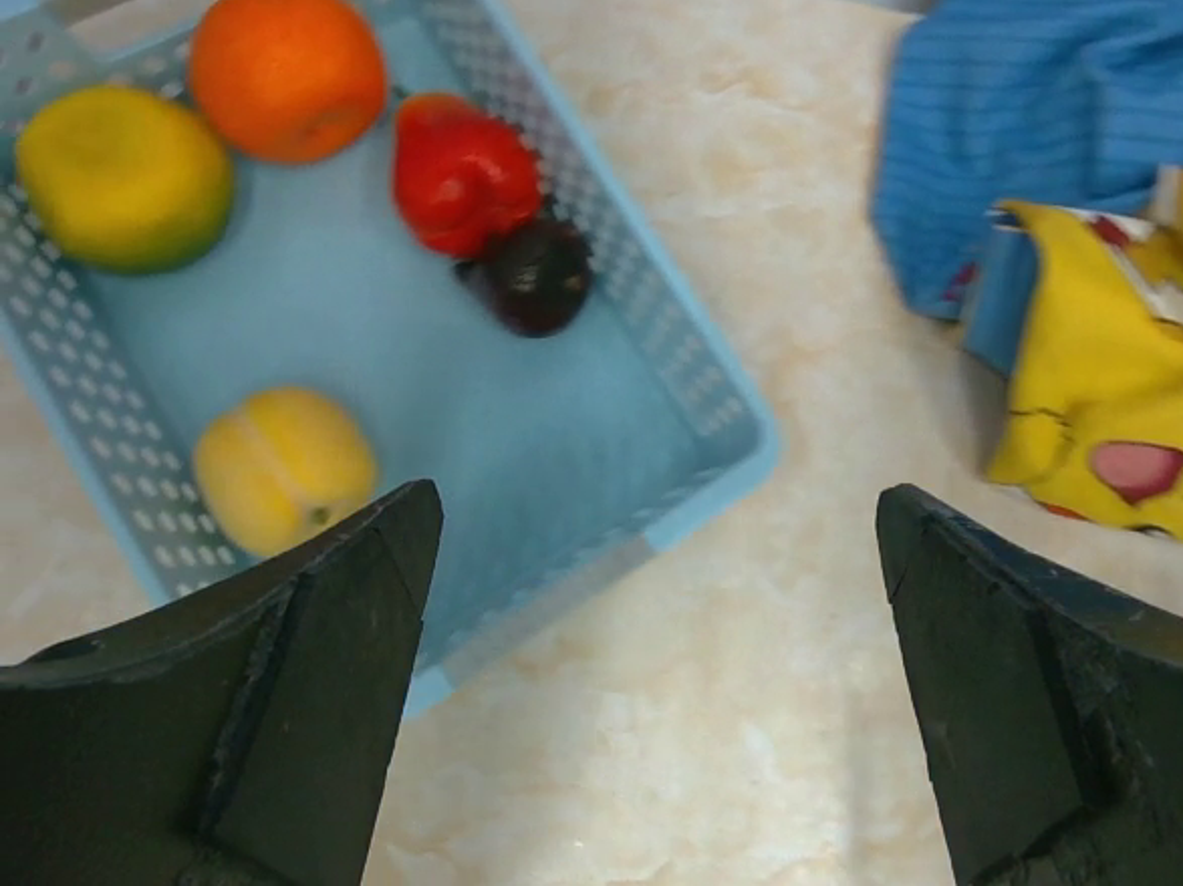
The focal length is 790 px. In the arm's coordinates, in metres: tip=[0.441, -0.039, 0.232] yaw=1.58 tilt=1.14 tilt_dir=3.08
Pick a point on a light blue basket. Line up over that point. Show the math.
Light blue basket: pixel (579, 448)
Where the gripper would land: (611, 556)
Error right in the picture: about -0.010 m
Error up in the picture: about 0.055 m
Picture right, in the arm's axes = (cos(yaw), sin(yaw)) = (cos(1.58), sin(1.58)) = (-0.009, 1.000)
Picture up, in the arm's axes = (-sin(yaw), cos(yaw)) = (-1.000, -0.009)
Move = error right * picture right + error up * picture up = -0.010 * (-0.009, 1.000) + 0.055 * (-1.000, -0.009) = (-0.055, -0.010) m
Goal = tip + move = (0.441, -0.039) + (-0.055, -0.010) = (0.386, -0.049) m
Distance to move = sqrt((-0.055)^2 + (-0.010)^2) = 0.056 m
Lined up before the move (within 0.02 m)? 0.056 >= 0.02, so no
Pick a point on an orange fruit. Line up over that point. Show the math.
Orange fruit: pixel (289, 81)
Where the gripper would land: (611, 556)
Error right in the picture: about -0.129 m
Error up in the picture: about 0.182 m
Picture right, in the arm's axes = (cos(yaw), sin(yaw)) = (cos(1.58), sin(1.58)) = (-0.009, 1.000)
Picture up, in the arm's axes = (-sin(yaw), cos(yaw)) = (-1.000, -0.009)
Move = error right * picture right + error up * picture up = -0.129 * (-0.009, 1.000) + 0.182 * (-1.000, -0.009) = (-0.181, -0.131) m
Goal = tip + move = (0.441, -0.039) + (-0.181, -0.131) = (0.260, -0.170) m
Distance to move = sqrt((-0.181)^2 + (-0.131)^2) = 0.223 m
Lined up before the move (within 0.02 m)? 0.223 >= 0.02, so no
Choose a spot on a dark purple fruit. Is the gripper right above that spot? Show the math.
Dark purple fruit: pixel (531, 276)
Where the gripper would land: (611, 556)
Error right in the picture: about -0.033 m
Error up in the picture: about 0.117 m
Picture right, in the arm's axes = (cos(yaw), sin(yaw)) = (cos(1.58), sin(1.58)) = (-0.009, 1.000)
Picture up, in the arm's axes = (-sin(yaw), cos(yaw)) = (-1.000, -0.009)
Move = error right * picture right + error up * picture up = -0.033 * (-0.009, 1.000) + 0.117 * (-1.000, -0.009) = (-0.117, -0.034) m
Goal = tip + move = (0.441, -0.039) + (-0.117, -0.034) = (0.324, -0.073) m
Distance to move = sqrt((-0.117)^2 + (-0.034)^2) = 0.122 m
Lined up (within 0.02 m)? 0.122 >= 0.02, so no
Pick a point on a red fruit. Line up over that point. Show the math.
Red fruit: pixel (468, 182)
Where the gripper would land: (611, 556)
Error right in the picture: about -0.060 m
Error up in the picture: about 0.152 m
Picture right, in the arm's axes = (cos(yaw), sin(yaw)) = (cos(1.58), sin(1.58)) = (-0.009, 1.000)
Picture up, in the arm's axes = (-sin(yaw), cos(yaw)) = (-1.000, -0.009)
Move = error right * picture right + error up * picture up = -0.060 * (-0.009, 1.000) + 0.152 * (-1.000, -0.009) = (-0.151, -0.061) m
Goal = tip + move = (0.441, -0.039) + (-0.151, -0.061) = (0.290, -0.100) m
Distance to move = sqrt((-0.151)^2 + (-0.061)^2) = 0.163 m
Lined up before the move (within 0.02 m)? 0.163 >= 0.02, so no
